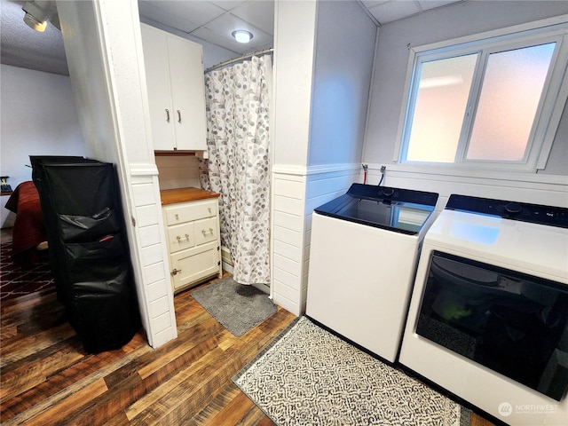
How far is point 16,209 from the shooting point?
3076mm

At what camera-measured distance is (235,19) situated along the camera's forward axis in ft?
6.30

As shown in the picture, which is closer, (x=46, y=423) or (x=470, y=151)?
(x=46, y=423)

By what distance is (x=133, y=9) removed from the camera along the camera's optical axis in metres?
1.11

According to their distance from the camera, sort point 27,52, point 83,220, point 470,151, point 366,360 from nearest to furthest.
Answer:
1. point 83,220
2. point 366,360
3. point 470,151
4. point 27,52

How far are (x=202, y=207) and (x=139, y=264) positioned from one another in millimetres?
773

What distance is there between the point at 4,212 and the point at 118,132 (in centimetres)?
442

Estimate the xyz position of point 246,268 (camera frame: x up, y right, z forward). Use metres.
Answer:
(-0.50, -0.34, 2.00)

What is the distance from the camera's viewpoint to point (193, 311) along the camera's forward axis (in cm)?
182

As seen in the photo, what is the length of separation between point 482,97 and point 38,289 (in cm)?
406

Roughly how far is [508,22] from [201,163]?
2645 millimetres

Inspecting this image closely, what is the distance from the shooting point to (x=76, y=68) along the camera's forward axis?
1.58 m

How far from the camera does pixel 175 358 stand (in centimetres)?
142

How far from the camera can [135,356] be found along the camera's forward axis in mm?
1421

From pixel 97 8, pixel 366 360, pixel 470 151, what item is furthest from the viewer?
pixel 470 151

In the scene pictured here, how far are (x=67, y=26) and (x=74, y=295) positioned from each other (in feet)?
5.80

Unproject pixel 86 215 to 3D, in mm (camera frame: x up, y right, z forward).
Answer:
(-12, -1094, 1239)

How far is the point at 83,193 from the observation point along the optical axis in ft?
4.00

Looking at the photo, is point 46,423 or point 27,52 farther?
point 27,52

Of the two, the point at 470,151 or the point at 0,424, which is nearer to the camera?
the point at 0,424

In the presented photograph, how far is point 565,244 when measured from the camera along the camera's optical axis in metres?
1.07

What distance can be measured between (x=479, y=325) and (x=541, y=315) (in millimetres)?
230

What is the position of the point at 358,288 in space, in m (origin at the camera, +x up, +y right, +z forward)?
(-0.49, 0.47, 1.43)
